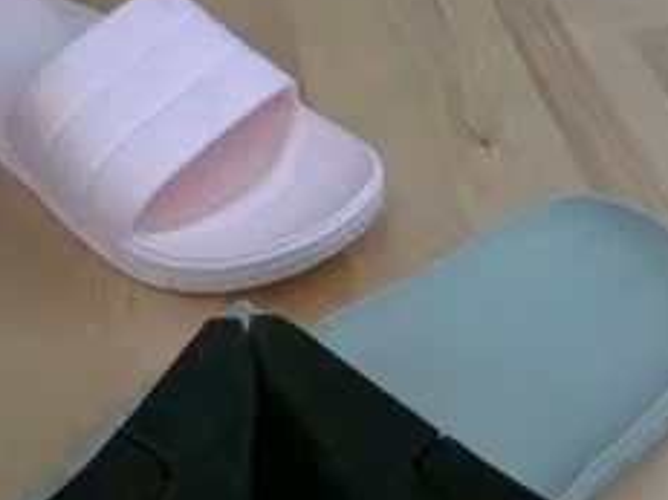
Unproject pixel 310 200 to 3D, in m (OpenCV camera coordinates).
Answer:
(-0.010, -0.019, 0.358)

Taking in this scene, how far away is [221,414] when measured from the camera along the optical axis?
0.079 m

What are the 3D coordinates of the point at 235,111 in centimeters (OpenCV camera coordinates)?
(-3.8, -5.2, 35.3)

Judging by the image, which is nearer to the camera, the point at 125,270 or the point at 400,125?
the point at 125,270

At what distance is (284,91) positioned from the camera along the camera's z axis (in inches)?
14.50

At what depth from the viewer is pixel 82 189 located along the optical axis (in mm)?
343

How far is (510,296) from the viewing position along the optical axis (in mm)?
326

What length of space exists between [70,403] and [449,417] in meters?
0.132

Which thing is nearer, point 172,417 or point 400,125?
point 172,417

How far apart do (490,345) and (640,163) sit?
124 mm

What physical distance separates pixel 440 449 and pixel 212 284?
27.5 centimetres

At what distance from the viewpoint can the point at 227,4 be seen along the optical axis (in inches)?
18.72

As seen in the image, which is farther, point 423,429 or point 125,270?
point 125,270

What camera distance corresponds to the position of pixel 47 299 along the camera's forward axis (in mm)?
359

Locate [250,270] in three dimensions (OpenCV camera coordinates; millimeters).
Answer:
(-31, 7, 341)

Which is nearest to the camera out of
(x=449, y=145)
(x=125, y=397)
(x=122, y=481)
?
(x=122, y=481)

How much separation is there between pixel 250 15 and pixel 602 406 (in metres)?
0.262

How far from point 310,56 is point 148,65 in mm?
112

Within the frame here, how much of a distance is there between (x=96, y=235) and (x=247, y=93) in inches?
3.12

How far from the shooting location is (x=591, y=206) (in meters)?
0.340

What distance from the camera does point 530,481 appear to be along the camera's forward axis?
0.286 m

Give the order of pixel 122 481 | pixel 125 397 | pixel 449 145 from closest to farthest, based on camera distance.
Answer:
pixel 122 481, pixel 125 397, pixel 449 145

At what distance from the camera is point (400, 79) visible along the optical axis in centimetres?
43.2
